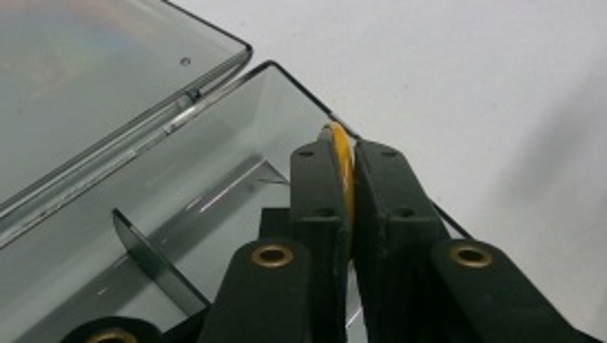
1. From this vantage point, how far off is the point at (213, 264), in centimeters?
Approximately 16.0 centimeters.
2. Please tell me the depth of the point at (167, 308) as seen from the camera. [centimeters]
Approximately 14.9 centimeters.
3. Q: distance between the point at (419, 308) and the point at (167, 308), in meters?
Approximately 0.094 meters.
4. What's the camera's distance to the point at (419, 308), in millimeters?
Approximately 82 millimeters.
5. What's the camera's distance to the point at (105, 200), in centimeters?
Approximately 13.3 centimeters.
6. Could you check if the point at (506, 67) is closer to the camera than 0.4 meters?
Yes.
